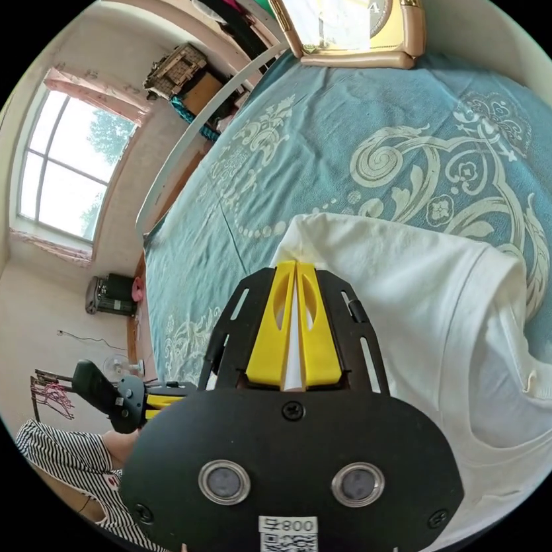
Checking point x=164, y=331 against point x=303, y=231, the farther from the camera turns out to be point x=164, y=331.
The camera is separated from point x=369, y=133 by 17.8 cm.
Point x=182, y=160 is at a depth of 226.1 cm.
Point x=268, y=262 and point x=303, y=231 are 6.5 cm apart.
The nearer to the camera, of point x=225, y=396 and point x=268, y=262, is point x=225, y=396.
